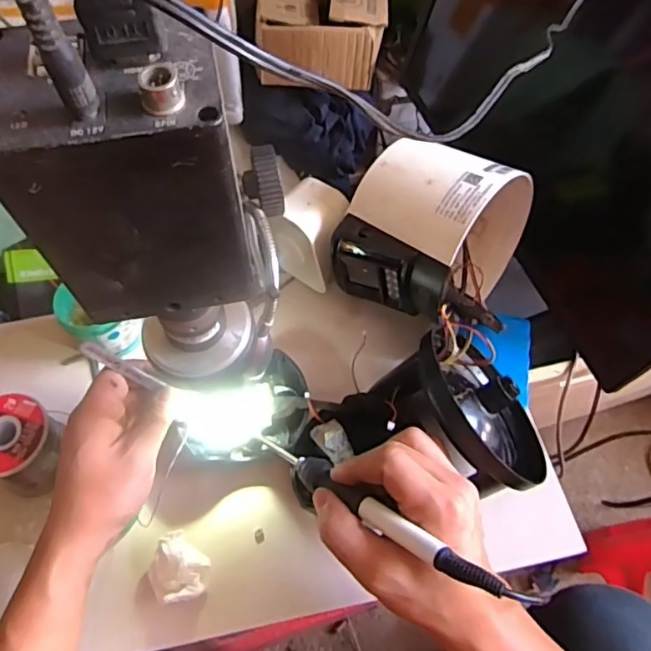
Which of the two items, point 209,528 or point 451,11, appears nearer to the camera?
point 209,528

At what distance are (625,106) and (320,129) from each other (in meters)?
0.598

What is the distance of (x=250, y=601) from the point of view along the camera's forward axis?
42.8 cm

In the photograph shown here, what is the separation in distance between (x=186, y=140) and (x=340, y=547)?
0.260 m

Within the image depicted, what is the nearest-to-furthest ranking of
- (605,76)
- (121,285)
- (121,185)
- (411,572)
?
(121,185), (121,285), (411,572), (605,76)

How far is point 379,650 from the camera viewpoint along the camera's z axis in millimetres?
812

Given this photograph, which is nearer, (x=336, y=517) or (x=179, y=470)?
(x=336, y=517)

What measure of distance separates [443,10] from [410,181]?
674 millimetres

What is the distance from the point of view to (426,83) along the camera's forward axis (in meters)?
0.995

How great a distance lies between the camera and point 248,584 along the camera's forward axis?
43.3 cm

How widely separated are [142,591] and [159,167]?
38.6 cm

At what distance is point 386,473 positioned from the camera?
12.89 inches

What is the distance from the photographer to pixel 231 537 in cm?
44.4

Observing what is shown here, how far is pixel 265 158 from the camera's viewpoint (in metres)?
0.347

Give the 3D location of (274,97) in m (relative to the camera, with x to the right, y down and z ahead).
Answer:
(-0.086, -0.383, 0.907)

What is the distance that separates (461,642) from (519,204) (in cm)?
34.8

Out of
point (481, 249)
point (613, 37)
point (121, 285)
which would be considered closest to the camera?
point (121, 285)

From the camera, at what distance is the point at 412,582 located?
320 mm

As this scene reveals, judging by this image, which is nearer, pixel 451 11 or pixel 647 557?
pixel 647 557

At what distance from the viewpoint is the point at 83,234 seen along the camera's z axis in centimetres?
16.5

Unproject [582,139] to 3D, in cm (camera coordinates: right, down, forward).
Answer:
(49.7, -36.3, 107.8)

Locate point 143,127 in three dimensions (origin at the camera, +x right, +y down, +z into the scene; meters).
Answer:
(-0.046, -0.050, 0.137)

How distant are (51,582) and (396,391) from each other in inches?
10.79
